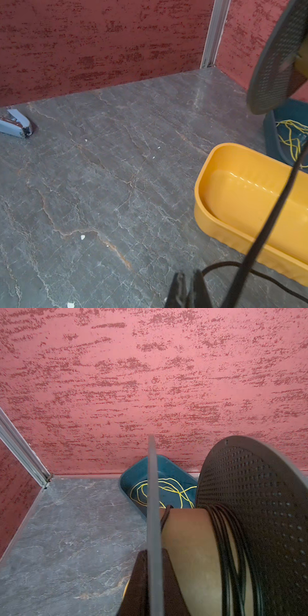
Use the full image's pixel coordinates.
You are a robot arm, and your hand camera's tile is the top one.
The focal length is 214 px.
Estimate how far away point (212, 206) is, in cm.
37.5
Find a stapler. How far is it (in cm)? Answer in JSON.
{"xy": [11, 127], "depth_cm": 38.7}
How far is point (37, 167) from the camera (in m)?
0.37
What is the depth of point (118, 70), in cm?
61.1
